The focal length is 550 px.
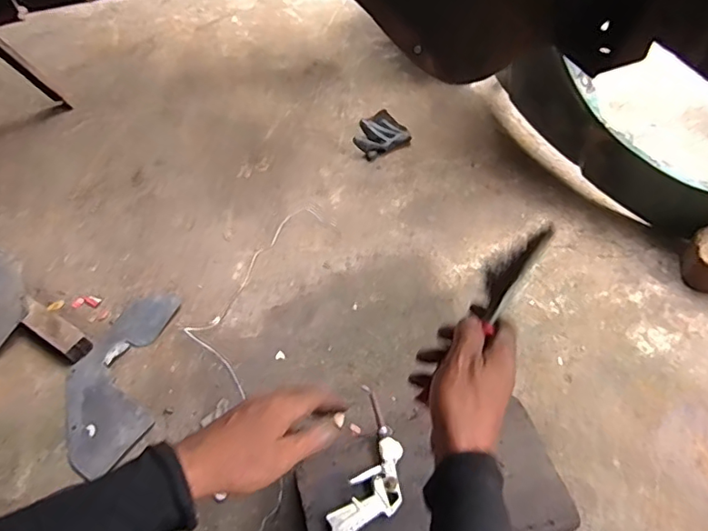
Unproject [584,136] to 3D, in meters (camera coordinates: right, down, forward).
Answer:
(0.447, -0.249, 1.062)

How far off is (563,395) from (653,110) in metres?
0.788

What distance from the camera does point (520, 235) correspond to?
3.553ft

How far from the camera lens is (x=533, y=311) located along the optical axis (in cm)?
99.5

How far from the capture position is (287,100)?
132.9cm

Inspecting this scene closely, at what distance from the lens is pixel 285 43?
146.9 cm

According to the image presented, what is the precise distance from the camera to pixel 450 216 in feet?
3.693

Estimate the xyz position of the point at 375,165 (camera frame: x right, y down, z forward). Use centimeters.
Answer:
(4.8, -21.9, 120.5)

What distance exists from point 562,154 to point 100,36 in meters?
1.232

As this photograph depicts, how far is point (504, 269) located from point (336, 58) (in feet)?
3.596

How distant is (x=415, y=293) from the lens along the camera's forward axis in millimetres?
1016

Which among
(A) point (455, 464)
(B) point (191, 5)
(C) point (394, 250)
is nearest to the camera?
(A) point (455, 464)

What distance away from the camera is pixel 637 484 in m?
0.820

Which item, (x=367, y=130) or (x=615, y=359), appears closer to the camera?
(x=615, y=359)

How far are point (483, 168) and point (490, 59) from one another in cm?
71.8

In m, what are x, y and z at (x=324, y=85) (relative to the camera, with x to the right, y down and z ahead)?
(-0.074, -0.448, 1.357)

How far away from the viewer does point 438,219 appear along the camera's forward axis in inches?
44.21

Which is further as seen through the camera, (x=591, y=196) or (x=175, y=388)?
(x=591, y=196)

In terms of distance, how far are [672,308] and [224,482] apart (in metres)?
0.896

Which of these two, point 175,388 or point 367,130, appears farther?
point 367,130

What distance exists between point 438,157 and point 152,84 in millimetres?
751

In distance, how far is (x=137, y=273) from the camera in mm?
1039

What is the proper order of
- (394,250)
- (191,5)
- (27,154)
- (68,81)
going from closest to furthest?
1. (394,250)
2. (27,154)
3. (68,81)
4. (191,5)
